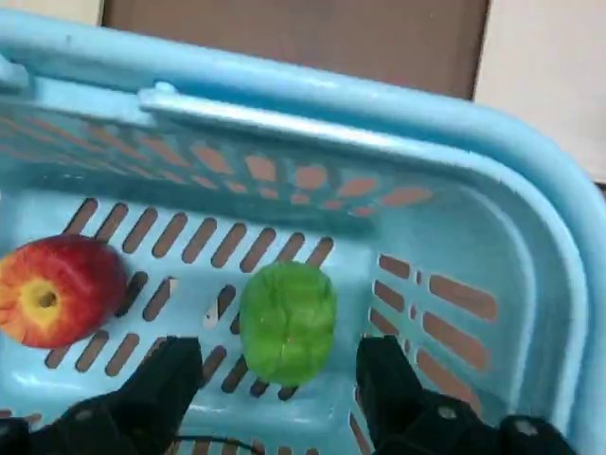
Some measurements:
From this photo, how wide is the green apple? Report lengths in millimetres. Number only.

60

